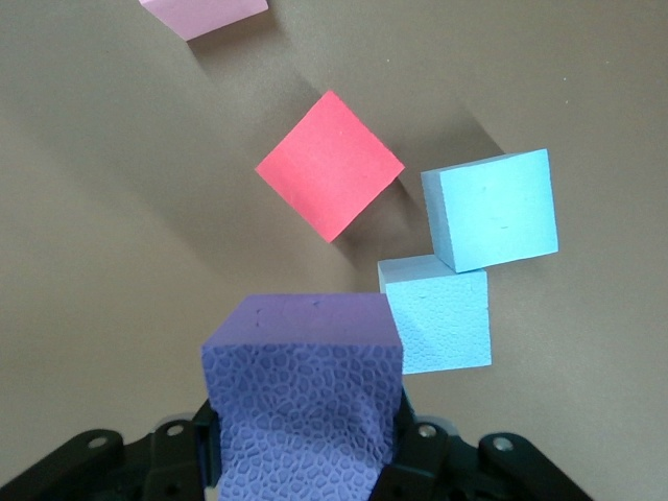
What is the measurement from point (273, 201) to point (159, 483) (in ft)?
0.732

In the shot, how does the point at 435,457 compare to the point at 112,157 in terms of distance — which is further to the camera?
the point at 112,157

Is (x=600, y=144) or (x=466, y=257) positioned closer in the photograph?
(x=466, y=257)

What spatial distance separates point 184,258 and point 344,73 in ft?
0.575

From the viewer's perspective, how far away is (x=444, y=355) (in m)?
0.246

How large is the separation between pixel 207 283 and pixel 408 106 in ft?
0.634

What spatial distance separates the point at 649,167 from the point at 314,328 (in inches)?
11.11

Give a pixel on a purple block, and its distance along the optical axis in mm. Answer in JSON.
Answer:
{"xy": [303, 397], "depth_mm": 125}

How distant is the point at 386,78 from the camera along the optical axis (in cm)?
27.4

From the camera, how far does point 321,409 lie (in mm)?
125

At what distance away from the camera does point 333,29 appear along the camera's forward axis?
0.269 metres

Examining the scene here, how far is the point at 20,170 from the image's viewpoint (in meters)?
0.291

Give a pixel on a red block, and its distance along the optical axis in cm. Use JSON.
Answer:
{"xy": [330, 164], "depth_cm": 22.7}

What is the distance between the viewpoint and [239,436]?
0.420 ft

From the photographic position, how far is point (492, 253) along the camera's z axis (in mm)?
234

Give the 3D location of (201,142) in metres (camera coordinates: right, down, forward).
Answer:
(-0.096, -0.079, 0.285)

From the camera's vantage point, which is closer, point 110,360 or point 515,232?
point 515,232

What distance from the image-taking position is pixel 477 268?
23.8 cm

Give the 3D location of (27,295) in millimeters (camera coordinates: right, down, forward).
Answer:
(-238, 32, 308)
